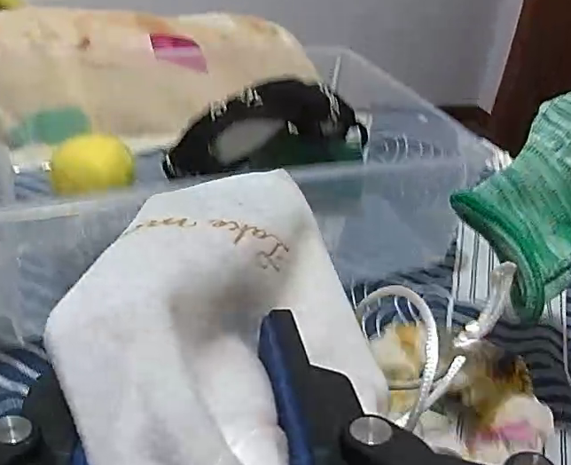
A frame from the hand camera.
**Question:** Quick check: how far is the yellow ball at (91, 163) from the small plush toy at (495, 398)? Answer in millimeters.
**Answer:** Roughly 223 millimetres in a straight line.

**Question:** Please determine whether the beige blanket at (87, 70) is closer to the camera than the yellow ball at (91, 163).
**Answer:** nope

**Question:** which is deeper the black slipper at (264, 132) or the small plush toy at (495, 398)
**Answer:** My answer is the black slipper.

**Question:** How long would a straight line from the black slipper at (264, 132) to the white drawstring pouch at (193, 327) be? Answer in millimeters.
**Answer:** Around 198 millimetres, point to point.

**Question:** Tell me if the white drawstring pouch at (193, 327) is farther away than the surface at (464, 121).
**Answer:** nope

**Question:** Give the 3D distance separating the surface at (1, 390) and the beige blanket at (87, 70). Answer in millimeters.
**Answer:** My estimate is 550 millimetres.

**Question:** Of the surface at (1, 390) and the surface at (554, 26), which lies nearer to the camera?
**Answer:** The surface at (1, 390) is the nearer one.

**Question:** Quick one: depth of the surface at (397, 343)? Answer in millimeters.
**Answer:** Maybe 216 millimetres.

